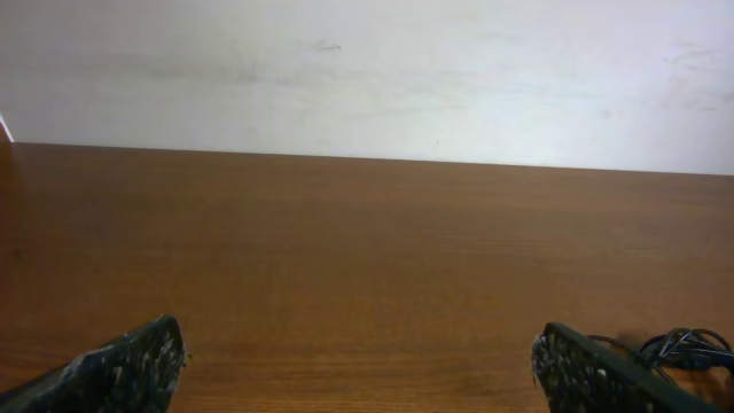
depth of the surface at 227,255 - 0.387 m.
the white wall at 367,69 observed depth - 0.561 m.
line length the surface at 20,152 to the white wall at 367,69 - 0.551 m.
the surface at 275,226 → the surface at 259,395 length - 0.213 m.
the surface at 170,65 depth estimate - 0.553 m.
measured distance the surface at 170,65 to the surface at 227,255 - 0.344 m.
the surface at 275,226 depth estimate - 0.439 m.
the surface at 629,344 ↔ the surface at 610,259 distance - 0.131 m.
